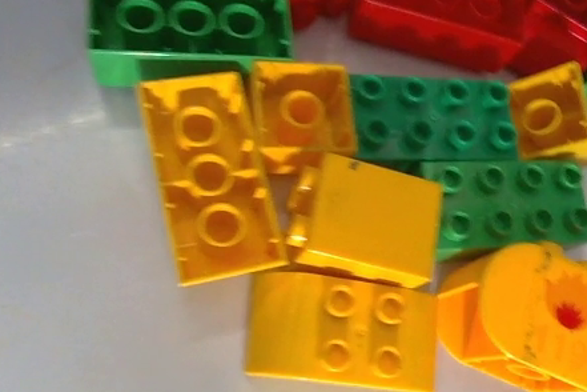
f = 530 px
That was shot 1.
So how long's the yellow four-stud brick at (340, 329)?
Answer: around 6.0 cm
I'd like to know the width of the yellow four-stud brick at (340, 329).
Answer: around 3.2 cm
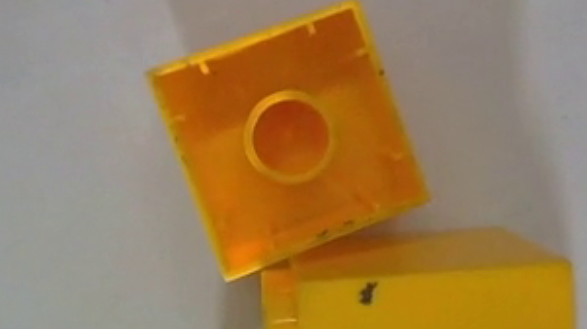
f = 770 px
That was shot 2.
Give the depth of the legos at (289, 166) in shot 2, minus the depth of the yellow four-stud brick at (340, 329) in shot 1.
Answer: -4.7 cm
